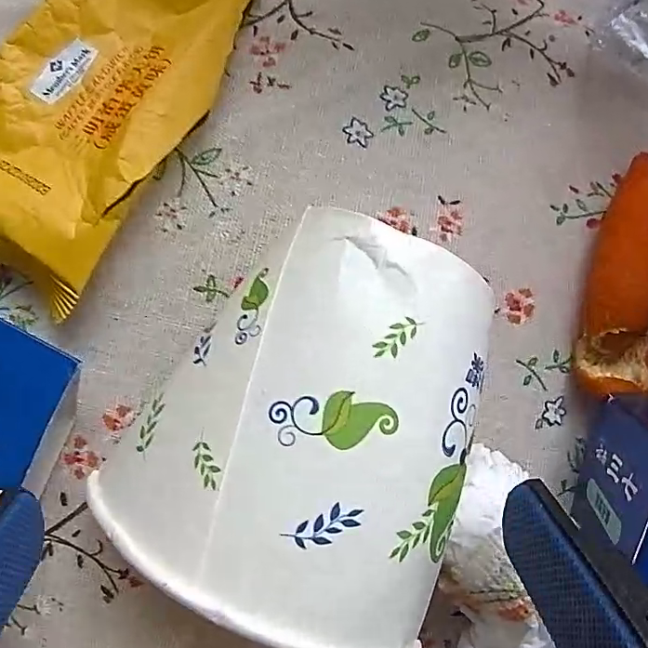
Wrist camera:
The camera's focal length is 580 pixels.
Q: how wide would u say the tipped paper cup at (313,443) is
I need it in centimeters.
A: About 6.4 cm across.
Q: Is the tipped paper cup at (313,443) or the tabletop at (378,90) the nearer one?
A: The closer one is the tipped paper cup.
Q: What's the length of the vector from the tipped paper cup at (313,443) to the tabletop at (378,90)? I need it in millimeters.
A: 119 mm
